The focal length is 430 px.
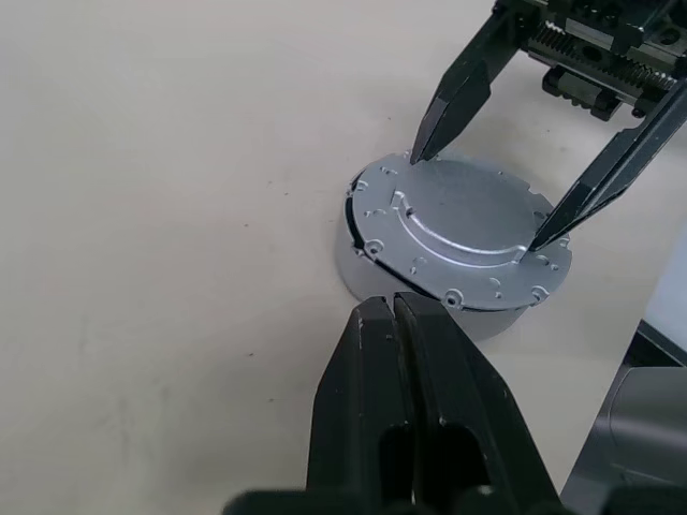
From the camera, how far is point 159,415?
0.449ft

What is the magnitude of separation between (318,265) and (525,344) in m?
0.093

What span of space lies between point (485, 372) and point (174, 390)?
0.112 metres

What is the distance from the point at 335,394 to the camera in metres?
0.067

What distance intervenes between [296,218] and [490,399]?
5.73 inches

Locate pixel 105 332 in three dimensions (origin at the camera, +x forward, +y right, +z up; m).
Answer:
(0.153, -0.087, -0.027)

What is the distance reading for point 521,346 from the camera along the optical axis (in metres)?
0.176

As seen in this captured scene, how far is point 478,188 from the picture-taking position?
179 mm

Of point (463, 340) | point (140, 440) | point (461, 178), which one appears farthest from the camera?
point (461, 178)

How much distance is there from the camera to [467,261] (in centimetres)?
15.5

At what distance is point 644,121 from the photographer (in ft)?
0.472

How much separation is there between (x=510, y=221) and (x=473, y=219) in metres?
0.015

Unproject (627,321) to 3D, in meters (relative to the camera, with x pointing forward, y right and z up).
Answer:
(0.189, 0.127, -0.028)

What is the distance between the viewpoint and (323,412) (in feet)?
0.211

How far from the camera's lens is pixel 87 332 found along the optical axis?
0.500 feet

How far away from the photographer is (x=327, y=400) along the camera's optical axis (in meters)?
0.066

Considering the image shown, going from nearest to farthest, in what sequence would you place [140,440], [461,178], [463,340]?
[463,340] → [140,440] → [461,178]

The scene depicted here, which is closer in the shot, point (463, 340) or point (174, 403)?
point (463, 340)

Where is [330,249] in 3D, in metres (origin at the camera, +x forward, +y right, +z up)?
(0.189, -0.006, 0.004)

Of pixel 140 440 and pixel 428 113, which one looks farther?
pixel 428 113

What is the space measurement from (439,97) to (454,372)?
0.473 ft

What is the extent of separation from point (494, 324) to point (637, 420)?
0.235 metres

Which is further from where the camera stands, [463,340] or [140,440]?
[140,440]
